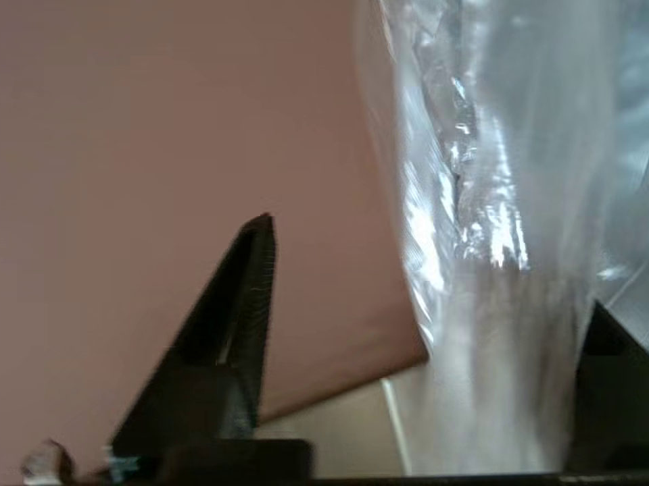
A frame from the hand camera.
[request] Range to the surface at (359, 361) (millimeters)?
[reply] about 852 mm
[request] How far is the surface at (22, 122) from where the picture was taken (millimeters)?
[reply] about 531 mm
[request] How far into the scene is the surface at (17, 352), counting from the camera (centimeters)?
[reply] about 55.1 cm
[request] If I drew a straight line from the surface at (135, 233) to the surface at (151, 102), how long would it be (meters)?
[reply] about 0.179 m
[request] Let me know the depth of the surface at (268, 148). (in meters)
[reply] about 0.658 m
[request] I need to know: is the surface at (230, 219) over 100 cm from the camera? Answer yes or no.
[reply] no
